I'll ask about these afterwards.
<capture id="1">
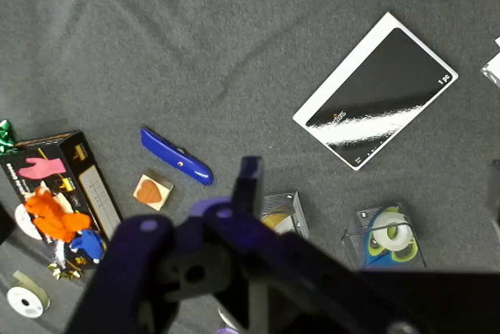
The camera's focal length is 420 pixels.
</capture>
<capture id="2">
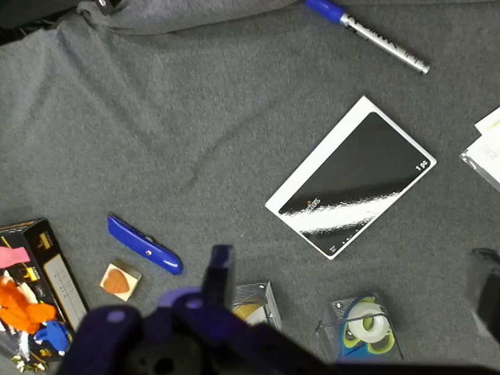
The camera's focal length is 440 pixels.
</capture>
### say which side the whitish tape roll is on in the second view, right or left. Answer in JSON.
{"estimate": "right"}

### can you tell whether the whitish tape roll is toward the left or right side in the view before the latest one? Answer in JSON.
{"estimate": "right"}

